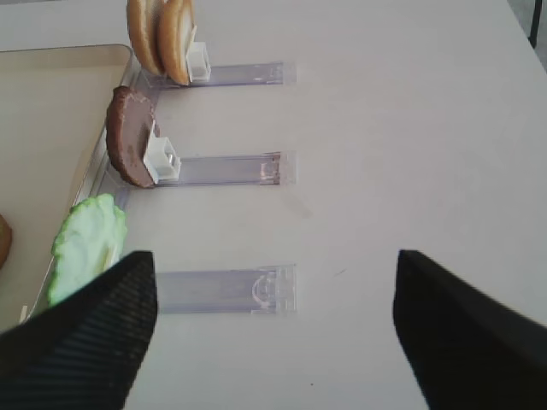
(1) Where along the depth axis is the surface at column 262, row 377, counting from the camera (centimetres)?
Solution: 29.8 centimetres.
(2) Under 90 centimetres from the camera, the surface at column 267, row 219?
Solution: Yes.
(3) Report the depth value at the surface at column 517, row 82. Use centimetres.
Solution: 45.4 centimetres.
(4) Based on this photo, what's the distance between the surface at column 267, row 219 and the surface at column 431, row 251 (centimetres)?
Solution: 14.0 centimetres.
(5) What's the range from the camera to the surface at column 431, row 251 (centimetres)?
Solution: 34.4 centimetres.
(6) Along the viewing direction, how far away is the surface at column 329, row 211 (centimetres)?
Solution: 37.6 centimetres.
